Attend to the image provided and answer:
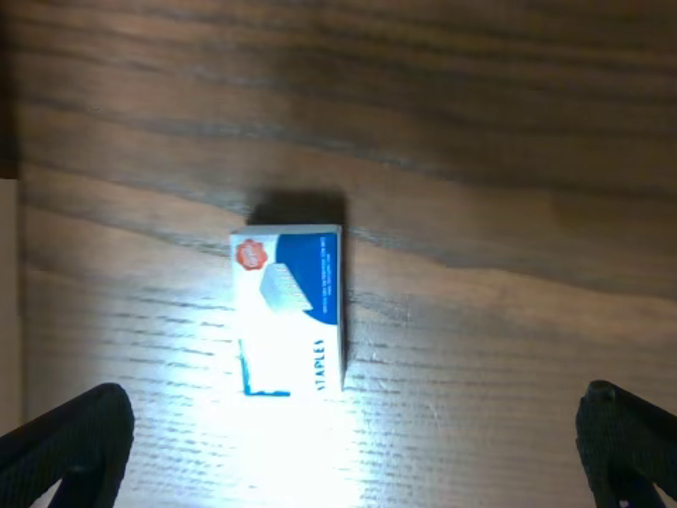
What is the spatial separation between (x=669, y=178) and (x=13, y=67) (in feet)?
0.651

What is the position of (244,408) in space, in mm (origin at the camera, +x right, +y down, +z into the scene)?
(-32, 53, 158)

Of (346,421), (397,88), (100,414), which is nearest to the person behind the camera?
(100,414)

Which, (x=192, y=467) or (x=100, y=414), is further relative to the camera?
(x=192, y=467)

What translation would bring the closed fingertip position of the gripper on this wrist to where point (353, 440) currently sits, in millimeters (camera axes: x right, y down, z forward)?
(3, 30, 63)

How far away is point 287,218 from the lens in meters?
0.143

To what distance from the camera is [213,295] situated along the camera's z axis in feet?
0.492

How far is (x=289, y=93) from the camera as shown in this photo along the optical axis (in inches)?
5.29

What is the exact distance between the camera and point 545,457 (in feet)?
0.508

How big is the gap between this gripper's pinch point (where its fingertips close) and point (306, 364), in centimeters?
4.4

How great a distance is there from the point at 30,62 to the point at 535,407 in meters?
0.192

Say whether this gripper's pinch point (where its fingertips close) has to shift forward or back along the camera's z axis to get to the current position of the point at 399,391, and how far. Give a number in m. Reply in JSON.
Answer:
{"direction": "forward", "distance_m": 0.058}

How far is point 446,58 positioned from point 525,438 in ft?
0.412

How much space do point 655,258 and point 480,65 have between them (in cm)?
8.0

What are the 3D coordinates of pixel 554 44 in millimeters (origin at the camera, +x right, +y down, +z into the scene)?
(61, -59, 127)

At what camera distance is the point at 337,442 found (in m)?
0.159

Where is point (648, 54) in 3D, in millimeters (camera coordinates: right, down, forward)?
(88, -56, 125)

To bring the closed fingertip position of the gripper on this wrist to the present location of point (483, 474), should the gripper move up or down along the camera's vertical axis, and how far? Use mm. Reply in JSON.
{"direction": "down", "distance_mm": 43}

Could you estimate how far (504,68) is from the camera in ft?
0.423

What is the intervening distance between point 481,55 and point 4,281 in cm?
16.1

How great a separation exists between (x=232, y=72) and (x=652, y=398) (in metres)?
0.169

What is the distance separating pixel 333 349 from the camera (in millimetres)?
136

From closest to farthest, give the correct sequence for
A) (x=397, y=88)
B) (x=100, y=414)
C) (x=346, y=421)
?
(x=100, y=414)
(x=397, y=88)
(x=346, y=421)

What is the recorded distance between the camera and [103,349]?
0.156 m

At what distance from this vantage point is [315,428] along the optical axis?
6.22 inches
